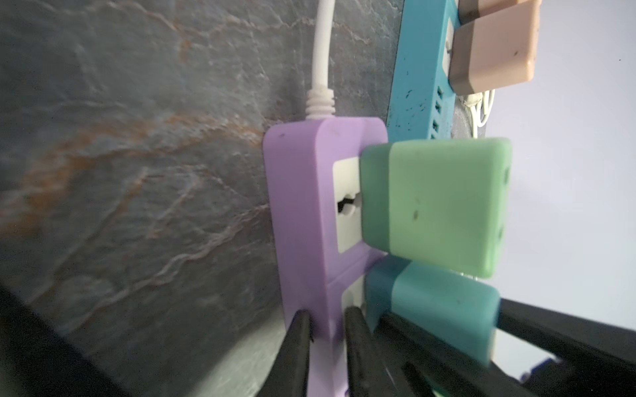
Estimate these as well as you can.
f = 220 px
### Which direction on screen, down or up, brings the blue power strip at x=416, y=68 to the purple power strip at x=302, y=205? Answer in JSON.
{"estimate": "down"}

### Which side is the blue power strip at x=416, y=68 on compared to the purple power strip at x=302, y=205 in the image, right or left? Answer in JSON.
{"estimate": "right"}

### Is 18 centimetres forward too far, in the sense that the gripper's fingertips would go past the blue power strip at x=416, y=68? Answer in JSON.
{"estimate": true}

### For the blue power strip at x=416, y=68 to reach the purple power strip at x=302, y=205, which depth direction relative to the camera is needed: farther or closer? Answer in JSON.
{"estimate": "closer"}

